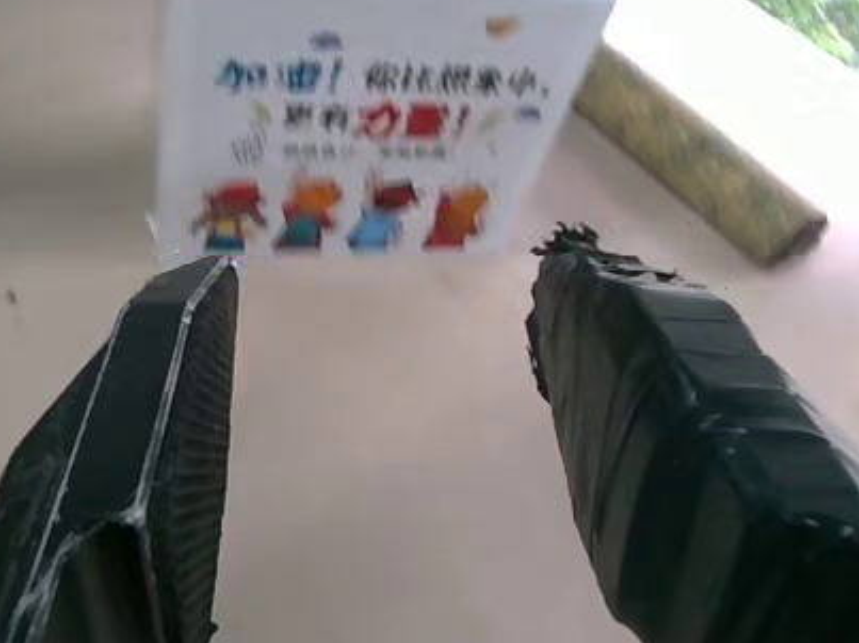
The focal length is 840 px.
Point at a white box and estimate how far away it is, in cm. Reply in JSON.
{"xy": [384, 20], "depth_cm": 32.3}
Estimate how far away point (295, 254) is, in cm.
39.3
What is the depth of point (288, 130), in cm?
34.9
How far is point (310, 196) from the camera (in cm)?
37.2
